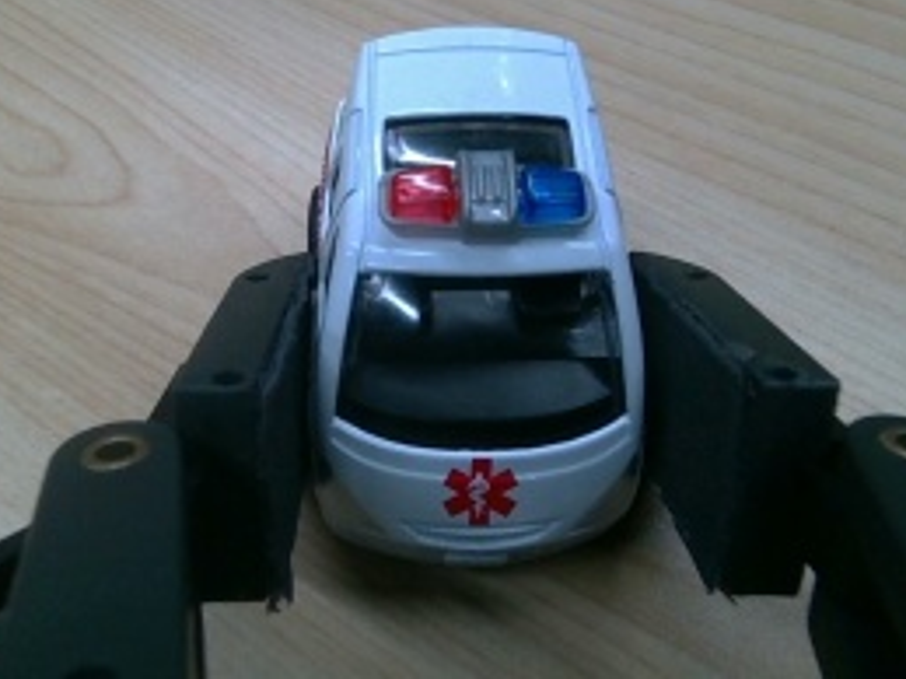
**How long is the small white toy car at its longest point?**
about 6.0 centimeters

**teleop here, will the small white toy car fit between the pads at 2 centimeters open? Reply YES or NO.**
NO

